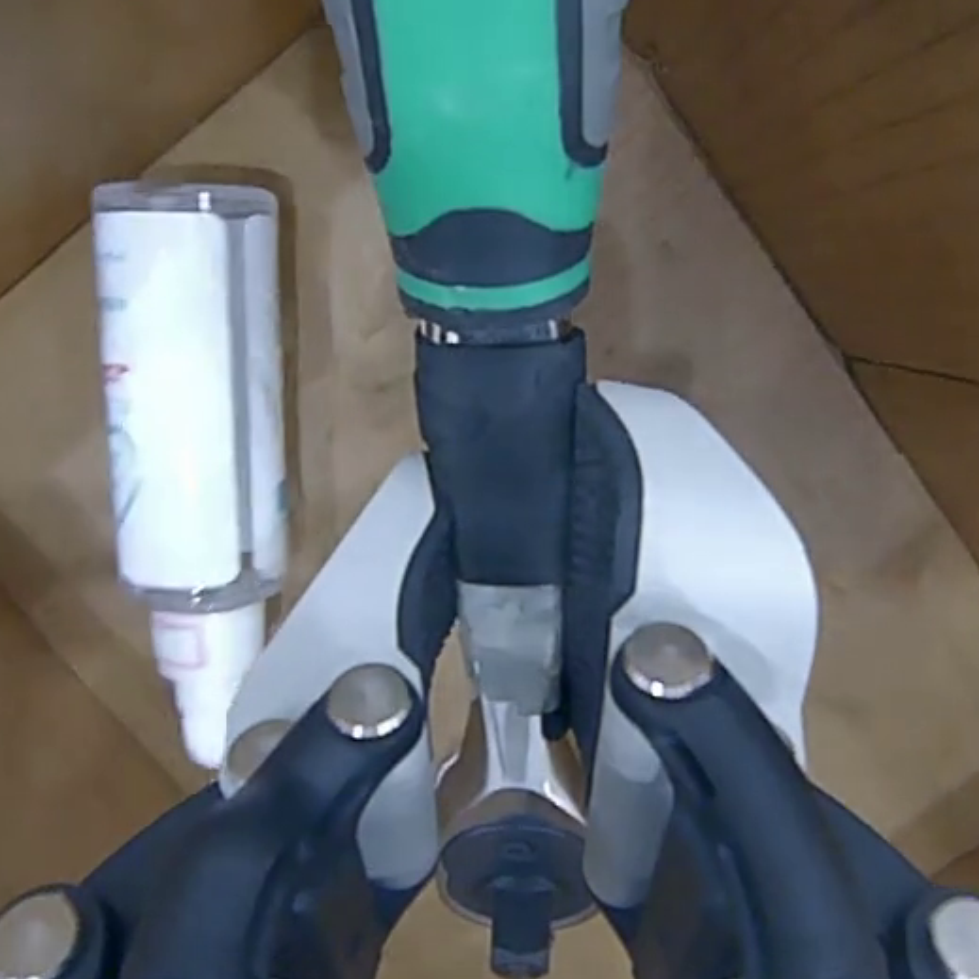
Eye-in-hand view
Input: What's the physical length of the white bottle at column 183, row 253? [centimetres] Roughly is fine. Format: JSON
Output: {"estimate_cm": 14}
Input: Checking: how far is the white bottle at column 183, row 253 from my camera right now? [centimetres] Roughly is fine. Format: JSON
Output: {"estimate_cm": 20}
